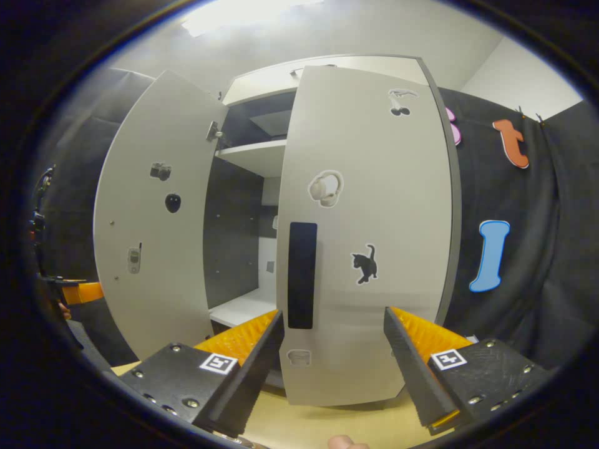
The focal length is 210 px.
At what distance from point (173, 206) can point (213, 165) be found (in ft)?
0.508

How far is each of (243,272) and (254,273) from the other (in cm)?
7.5

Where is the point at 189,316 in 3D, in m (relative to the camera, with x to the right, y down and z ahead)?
(-0.245, 0.216, 0.342)

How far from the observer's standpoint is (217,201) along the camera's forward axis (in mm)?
455

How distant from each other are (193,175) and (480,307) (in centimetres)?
100.7

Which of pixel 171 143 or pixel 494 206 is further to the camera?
pixel 494 206

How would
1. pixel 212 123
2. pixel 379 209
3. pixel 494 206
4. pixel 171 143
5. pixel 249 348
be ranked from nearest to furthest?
pixel 249 348, pixel 379 209, pixel 171 143, pixel 212 123, pixel 494 206

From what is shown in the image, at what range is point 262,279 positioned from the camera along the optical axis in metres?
0.683

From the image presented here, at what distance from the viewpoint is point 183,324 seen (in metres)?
0.320

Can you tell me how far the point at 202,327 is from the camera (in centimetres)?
37.4

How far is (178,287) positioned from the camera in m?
0.330

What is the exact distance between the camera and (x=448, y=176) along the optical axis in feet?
0.745

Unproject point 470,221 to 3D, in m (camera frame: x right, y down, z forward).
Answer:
(0.554, -0.017, 0.483)

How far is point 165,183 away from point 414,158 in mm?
406

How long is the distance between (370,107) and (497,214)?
621mm

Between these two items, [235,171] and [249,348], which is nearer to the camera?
[249,348]

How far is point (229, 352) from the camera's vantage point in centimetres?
8.4

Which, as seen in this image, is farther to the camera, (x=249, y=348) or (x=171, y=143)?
(x=171, y=143)

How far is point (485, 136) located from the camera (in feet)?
1.411

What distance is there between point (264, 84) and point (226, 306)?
0.642m

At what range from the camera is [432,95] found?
0.236m

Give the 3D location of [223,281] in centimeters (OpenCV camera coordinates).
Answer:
(-20.8, 16.8, 48.9)

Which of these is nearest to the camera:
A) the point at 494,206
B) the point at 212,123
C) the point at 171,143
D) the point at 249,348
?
the point at 249,348
